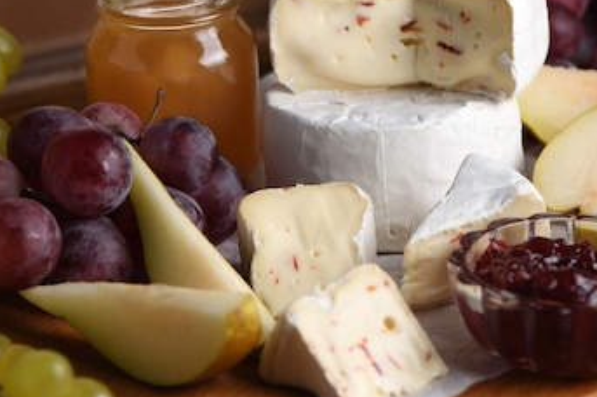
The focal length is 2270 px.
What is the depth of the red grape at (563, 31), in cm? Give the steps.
Edge pixels: (564, 8), (562, 64)
Real size ≈ 2.5 cm
Size in pixels = √((564 - 562)² + (64 - 8)²) = 56 px
Depth = focal length · real size / size in pixels = 2270 · 2.5 / 56 = 101.3 cm
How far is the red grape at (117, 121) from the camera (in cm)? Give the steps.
Edge pixels: (83, 108), (140, 134)
Real size ≈ 2.5 cm
Size in pixels = √((140 - 83)² + (134 - 108)²) = 63 px
Depth = focal length · real size / size in pixels = 2270 · 2.5 / 63 = 90.1 cm
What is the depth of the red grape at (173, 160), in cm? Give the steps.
Edge pixels: (145, 131), (214, 172)
Real size ≈ 3.1 cm
Size in pixels = √((214 - 145)² + (172 - 131)²) = 80 px
Depth = focal length · real size / size in pixels = 2270 · 3.1 / 80 = 88.0 cm
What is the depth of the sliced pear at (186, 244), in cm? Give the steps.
Edge pixels: (123, 141), (274, 325)
Real size ≈ 8.9 cm
Size in pixels = √((274 - 123)² + (325 - 141)²) = 238 px
Depth = focal length · real size / size in pixels = 2270 · 8.9 / 238 = 84.9 cm
